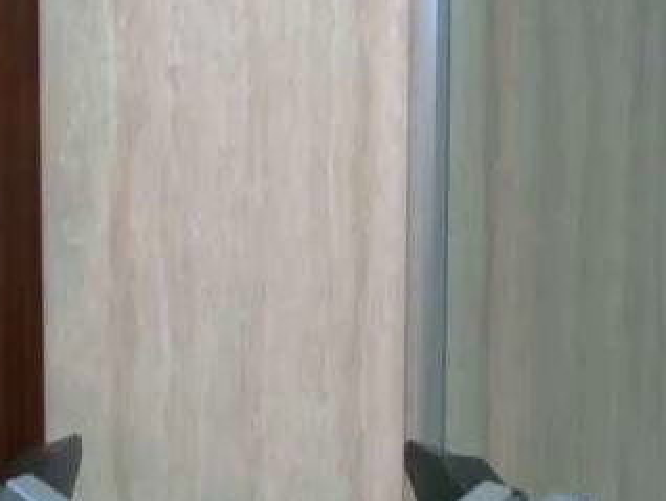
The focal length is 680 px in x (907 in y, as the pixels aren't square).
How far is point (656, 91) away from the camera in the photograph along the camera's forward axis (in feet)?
2.431

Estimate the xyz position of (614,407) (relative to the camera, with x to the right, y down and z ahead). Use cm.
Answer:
(28.3, 12.0, 76.6)

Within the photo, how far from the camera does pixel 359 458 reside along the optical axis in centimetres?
87.5

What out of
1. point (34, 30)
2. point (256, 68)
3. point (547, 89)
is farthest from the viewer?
point (547, 89)

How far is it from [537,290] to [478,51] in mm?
231

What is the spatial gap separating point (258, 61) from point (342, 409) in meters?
0.333

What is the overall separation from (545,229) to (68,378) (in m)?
0.553

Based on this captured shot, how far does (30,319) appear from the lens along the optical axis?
57.8 centimetres

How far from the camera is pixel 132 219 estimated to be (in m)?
0.657

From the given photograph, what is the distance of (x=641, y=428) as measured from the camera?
2.437ft

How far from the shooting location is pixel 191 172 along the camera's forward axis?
0.700 metres

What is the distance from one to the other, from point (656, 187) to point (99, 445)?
58.3 cm

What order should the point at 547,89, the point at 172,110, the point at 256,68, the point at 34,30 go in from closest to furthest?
1. the point at 34,30
2. the point at 172,110
3. the point at 256,68
4. the point at 547,89

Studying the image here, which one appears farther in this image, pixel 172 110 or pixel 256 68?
pixel 256 68

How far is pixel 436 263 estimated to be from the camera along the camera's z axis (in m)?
0.908

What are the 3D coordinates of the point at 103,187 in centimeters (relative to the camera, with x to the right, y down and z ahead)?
(-22.4, -4.7, 63.6)

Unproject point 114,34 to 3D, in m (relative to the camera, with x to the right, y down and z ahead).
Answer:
(-0.214, -0.159, 0.636)

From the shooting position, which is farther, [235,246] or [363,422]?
[363,422]

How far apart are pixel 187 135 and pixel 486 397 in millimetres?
445

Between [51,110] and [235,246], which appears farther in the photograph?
[235,246]

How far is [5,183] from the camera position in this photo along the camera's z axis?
0.557m

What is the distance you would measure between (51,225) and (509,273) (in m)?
0.533

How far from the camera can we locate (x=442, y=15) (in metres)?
0.897
